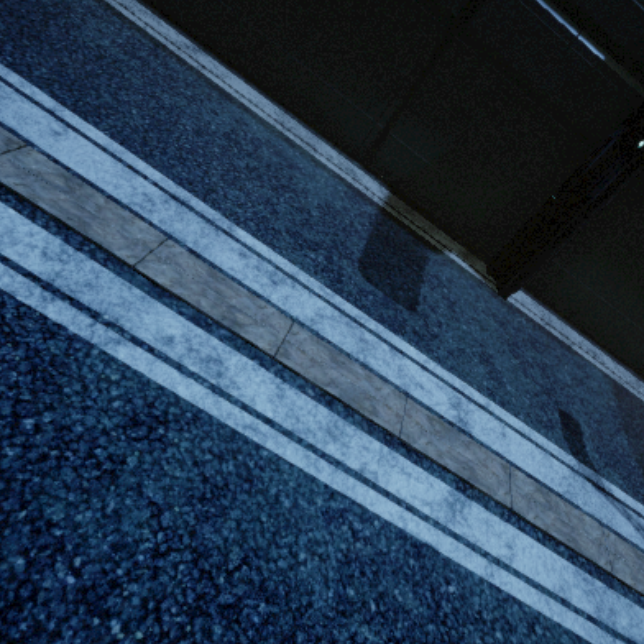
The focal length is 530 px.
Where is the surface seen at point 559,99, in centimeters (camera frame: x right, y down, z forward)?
(320, -295, 706)

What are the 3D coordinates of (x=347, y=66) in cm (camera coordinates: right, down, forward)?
(40, -359, 776)

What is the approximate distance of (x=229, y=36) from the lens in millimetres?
7991

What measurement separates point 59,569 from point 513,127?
24.8 ft

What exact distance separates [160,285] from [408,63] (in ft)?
17.5

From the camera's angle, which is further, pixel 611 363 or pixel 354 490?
pixel 611 363

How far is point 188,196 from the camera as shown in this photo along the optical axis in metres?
5.21

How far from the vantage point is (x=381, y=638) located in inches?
118

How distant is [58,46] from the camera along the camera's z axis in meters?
5.85

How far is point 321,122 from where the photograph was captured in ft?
27.0

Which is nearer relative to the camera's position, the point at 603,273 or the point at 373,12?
the point at 373,12

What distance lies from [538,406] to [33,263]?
532cm

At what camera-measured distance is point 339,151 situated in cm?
831

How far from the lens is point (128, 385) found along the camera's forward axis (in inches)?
133

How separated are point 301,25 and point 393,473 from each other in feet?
21.2

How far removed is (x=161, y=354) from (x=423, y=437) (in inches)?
90.0

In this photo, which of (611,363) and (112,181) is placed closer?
(112,181)

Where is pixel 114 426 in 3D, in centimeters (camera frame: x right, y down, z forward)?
(-120, 62, 312)

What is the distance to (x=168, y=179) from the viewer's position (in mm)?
5226

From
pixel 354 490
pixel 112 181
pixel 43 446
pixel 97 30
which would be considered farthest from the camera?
pixel 97 30

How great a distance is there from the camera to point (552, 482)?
5.19 metres

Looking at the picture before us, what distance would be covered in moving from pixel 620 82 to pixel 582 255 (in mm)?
2489

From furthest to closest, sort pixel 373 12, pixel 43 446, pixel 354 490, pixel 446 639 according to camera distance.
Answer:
pixel 373 12, pixel 354 490, pixel 446 639, pixel 43 446
